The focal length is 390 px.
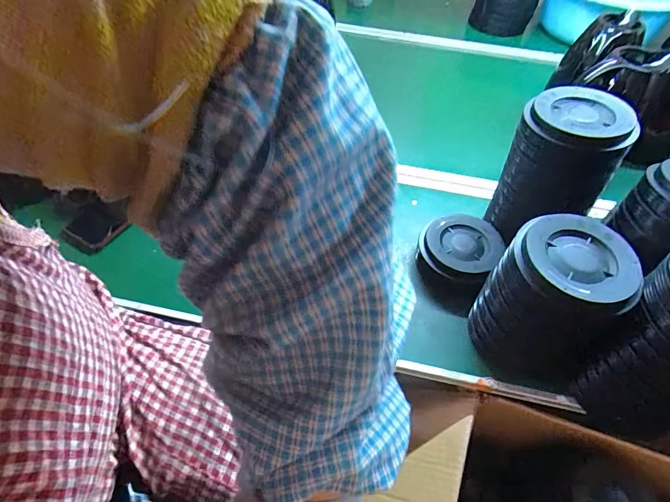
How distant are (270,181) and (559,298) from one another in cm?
41.4

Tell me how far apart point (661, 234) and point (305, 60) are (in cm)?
49.4

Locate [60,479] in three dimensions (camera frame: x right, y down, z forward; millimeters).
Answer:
(-148, 123, 208)

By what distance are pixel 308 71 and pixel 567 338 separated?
452 mm

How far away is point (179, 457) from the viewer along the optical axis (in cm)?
32.5

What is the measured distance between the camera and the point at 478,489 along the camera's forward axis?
1.723 ft

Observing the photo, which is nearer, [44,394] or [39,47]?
[39,47]

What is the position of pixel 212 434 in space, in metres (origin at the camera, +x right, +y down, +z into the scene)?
(-0.106, 0.158, 0.333)

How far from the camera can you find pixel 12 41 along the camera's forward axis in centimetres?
10.7

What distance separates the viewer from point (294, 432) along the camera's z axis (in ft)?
0.549

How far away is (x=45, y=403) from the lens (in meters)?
0.204

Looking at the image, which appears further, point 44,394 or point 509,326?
point 509,326

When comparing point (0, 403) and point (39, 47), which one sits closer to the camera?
point (39, 47)

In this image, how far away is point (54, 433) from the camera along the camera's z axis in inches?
8.29

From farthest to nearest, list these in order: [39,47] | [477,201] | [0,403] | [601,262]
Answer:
[477,201], [601,262], [0,403], [39,47]

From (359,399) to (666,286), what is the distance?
372 millimetres

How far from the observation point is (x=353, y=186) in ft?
0.506

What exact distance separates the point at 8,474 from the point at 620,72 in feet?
2.711

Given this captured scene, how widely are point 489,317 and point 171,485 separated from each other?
39.3 centimetres

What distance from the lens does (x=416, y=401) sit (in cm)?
52.8

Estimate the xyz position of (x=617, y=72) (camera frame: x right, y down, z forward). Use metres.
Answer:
(0.442, -0.279, 0.605)

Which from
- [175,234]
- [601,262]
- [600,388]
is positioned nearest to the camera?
[175,234]

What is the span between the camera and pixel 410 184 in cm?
68.1
